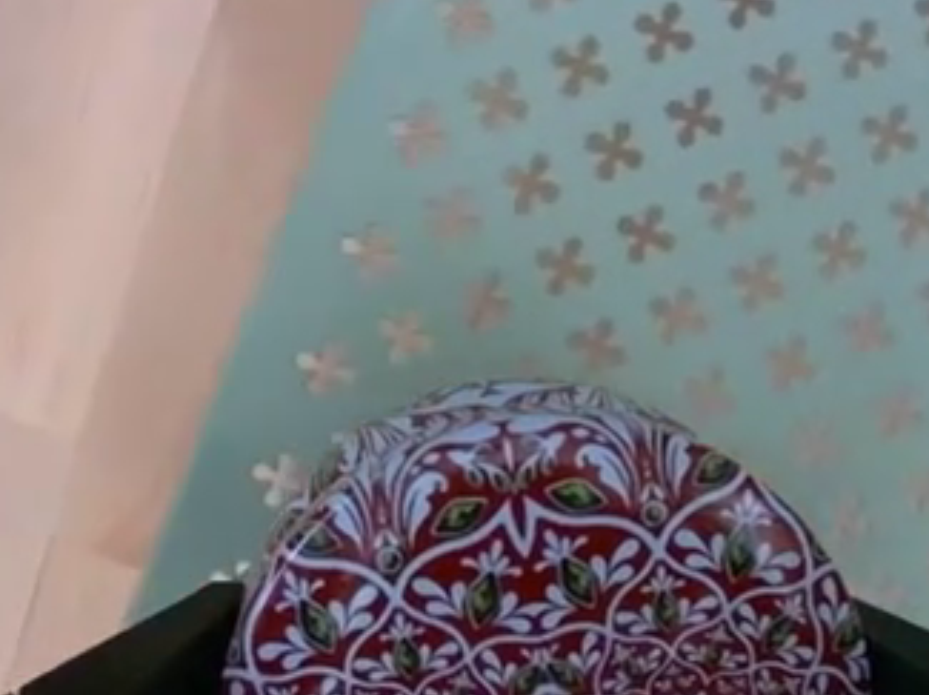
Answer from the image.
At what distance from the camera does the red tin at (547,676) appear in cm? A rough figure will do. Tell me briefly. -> Its depth is about 9 cm.
